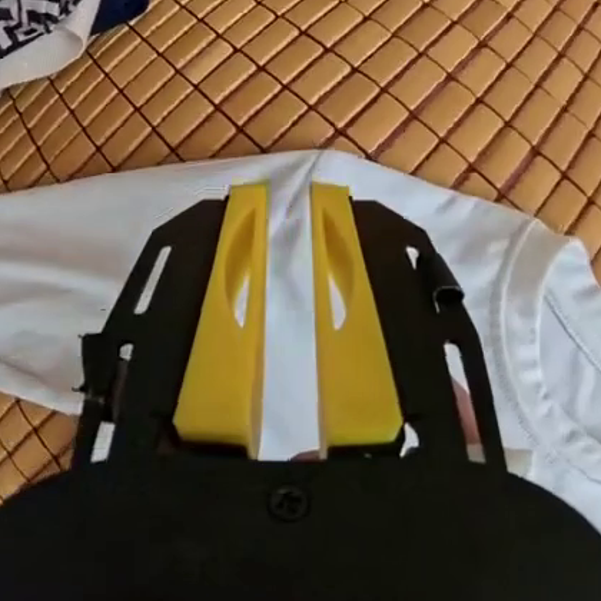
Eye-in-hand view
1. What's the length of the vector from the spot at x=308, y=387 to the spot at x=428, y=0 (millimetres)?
223 mm
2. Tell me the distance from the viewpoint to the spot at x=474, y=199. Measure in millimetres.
179 mm
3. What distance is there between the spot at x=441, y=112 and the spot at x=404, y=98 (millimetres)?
21 mm
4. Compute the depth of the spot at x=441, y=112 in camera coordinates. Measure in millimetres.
182 mm
